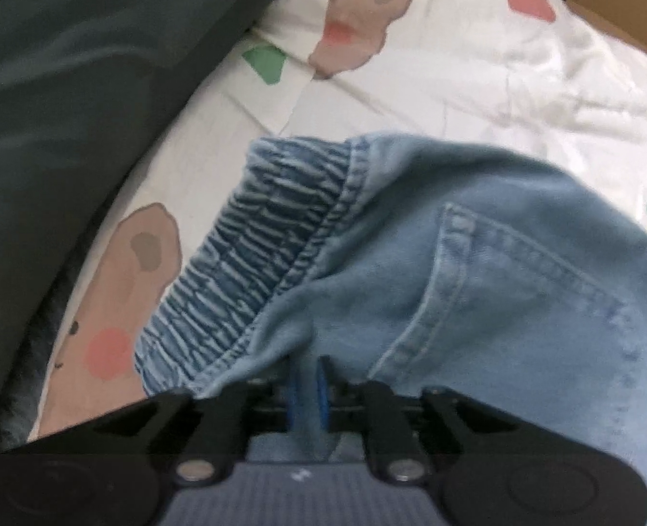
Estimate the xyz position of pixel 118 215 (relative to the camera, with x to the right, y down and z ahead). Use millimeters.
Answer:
(-164, -40, 251)

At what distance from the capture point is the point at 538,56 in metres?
0.241

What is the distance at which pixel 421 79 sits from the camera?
0.809 feet

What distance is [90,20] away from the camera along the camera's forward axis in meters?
0.165

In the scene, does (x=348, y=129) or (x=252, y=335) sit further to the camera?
(x=348, y=129)

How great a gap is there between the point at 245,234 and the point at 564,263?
0.518 ft

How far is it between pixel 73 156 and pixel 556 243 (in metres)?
0.309

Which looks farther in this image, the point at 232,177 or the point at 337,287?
the point at 232,177

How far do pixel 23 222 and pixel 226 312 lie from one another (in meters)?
0.179

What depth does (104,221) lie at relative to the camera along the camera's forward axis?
0.830 feet

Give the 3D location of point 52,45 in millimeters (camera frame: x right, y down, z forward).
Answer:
(-177, -150, 153)

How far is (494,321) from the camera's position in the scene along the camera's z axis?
0.155m

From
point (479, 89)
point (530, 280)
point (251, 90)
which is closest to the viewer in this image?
point (530, 280)

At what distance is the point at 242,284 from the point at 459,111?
0.197 metres

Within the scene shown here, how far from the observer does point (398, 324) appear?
0.158m

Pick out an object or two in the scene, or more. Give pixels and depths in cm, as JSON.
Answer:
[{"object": "patterned bedsheet", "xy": [449, 76], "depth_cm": 24.5}, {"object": "dark grey-green cloth", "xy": [39, 109], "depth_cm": 16.7}]

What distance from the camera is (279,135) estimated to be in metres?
0.248

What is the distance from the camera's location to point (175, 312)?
160mm
